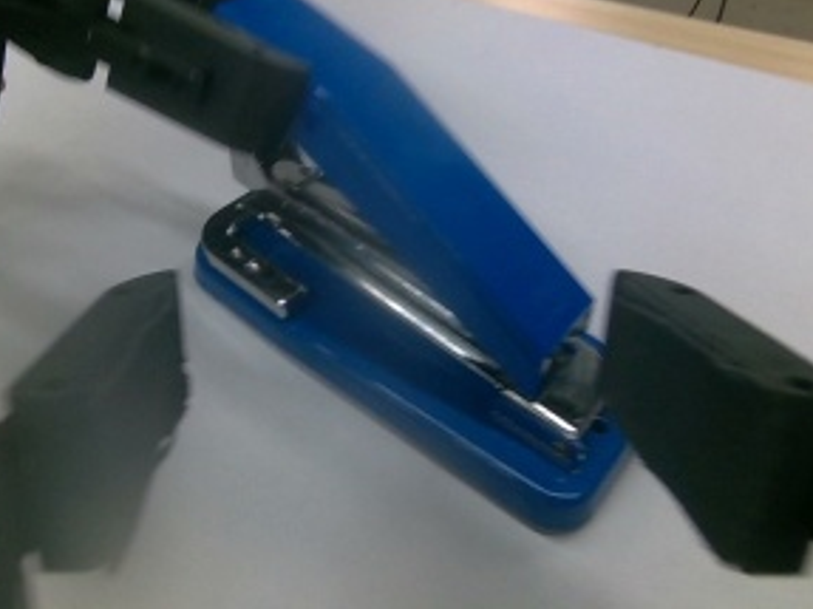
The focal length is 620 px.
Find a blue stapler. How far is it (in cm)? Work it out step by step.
Pixel: (372, 259)
Edge pixels: (318, 370), (477, 167)
Apparent span = √((477 - 318)² + (370 - 167)²) = 258 px
Actual span ≈ 6.6 cm
Distance = focal length × actual span / apparent span = 620 × 6.6 / 258 = 15.9 cm
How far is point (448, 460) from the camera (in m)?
0.144
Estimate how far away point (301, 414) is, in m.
0.157
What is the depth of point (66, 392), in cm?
6.6
